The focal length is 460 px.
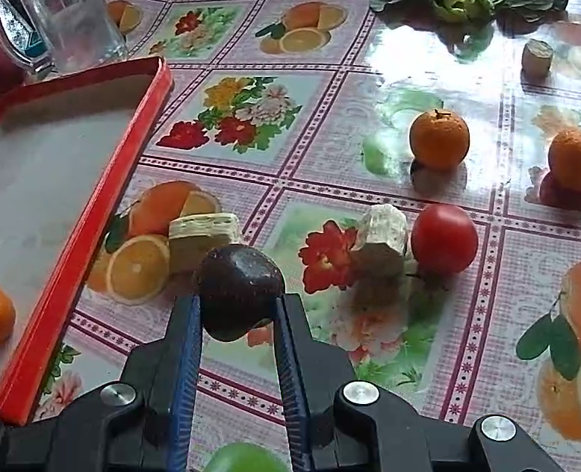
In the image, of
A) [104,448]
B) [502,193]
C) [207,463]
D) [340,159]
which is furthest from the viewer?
[340,159]

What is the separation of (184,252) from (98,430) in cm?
15.7

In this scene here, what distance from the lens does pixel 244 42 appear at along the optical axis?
1.303 feet

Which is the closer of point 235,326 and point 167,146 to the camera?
point 235,326

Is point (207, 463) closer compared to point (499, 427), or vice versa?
point (499, 427)

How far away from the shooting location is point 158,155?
0.312 meters

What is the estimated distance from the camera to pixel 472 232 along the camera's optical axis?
191mm

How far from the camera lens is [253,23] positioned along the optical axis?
41.4 cm

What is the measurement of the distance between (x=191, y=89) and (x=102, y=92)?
8.7cm

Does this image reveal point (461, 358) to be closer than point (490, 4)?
Yes

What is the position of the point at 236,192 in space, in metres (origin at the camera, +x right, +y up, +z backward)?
(-0.032, 0.026, -0.269)

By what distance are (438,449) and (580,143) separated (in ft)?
0.643

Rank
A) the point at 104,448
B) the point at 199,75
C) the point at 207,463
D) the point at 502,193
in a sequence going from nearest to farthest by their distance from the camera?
the point at 104,448, the point at 207,463, the point at 502,193, the point at 199,75

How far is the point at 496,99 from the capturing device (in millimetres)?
276

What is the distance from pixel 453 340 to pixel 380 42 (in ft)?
0.838

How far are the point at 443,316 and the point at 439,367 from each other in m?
0.025

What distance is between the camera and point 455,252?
19.1cm

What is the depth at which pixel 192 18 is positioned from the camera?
45.2cm

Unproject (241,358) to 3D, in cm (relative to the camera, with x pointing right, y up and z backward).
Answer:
(-2.1, -5.5, -20.0)

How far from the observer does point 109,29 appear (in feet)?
1.336

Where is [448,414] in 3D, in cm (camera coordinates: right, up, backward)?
(6.3, -7.1, -16.5)

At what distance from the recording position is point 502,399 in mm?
164
